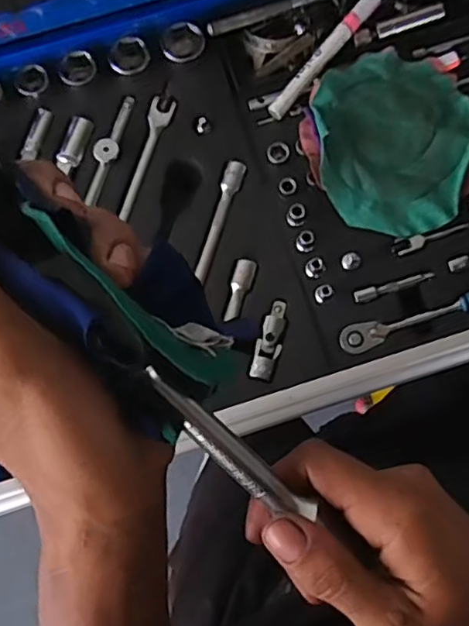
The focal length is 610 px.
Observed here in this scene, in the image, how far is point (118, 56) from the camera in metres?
0.62

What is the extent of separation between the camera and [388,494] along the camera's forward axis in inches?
9.61

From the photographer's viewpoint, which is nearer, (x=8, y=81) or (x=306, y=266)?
(x=306, y=266)

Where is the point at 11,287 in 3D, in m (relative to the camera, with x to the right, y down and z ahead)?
(-0.074, -0.008, 0.209)

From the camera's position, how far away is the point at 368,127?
1.845 feet

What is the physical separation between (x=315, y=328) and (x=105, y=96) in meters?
0.30

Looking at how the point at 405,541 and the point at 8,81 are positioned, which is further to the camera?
the point at 8,81

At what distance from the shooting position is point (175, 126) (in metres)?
0.60

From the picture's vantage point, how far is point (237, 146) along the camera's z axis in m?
0.59

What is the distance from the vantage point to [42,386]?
204mm

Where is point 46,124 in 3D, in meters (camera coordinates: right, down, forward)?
(-0.177, -0.175, 0.606)

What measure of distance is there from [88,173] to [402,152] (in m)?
0.29

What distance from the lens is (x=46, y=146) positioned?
600mm

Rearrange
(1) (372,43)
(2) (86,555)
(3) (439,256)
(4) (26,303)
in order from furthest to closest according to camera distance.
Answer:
(1) (372,43) > (3) (439,256) > (2) (86,555) > (4) (26,303)

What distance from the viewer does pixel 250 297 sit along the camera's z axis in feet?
1.79

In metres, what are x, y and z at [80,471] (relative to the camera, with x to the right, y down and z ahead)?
(-0.055, 0.057, 0.216)

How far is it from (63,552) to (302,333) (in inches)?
13.07

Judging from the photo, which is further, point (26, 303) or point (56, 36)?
point (56, 36)

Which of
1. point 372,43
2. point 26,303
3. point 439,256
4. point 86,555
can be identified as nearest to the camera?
point 26,303

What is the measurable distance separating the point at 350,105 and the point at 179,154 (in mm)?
162

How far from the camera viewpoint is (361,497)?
24.6cm

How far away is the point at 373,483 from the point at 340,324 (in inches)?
11.65

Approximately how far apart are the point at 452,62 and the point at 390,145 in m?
0.11
